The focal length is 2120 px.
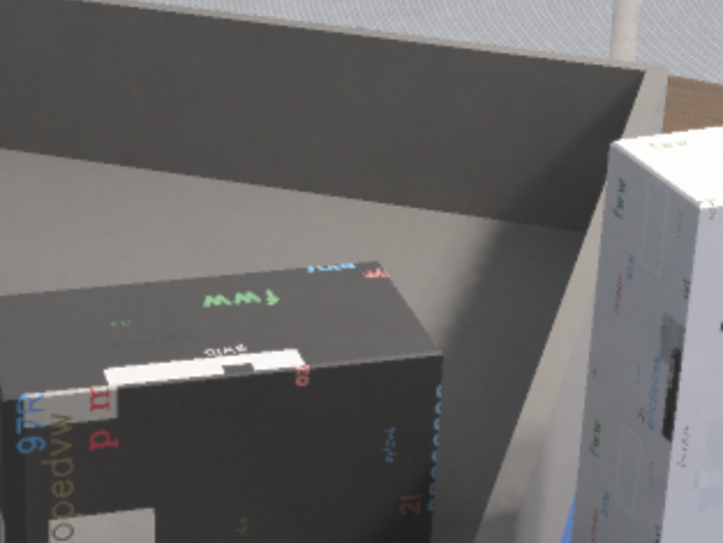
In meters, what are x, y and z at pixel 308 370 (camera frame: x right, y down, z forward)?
(-0.015, 0.028, 0.595)

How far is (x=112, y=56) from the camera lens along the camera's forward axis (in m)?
0.88

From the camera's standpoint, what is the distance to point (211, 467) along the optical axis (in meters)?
0.60

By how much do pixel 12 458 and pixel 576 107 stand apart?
0.34m

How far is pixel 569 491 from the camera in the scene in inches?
26.22

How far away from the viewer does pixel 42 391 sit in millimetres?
575

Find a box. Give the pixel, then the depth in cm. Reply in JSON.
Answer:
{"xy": [211, 426], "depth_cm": 59.4}

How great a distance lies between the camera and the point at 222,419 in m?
0.59

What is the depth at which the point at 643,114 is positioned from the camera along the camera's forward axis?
0.78m

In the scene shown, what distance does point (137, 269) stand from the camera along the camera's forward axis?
811 millimetres

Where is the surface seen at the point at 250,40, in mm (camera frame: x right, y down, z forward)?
(-45, -94, 860)

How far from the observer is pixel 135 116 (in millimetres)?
888
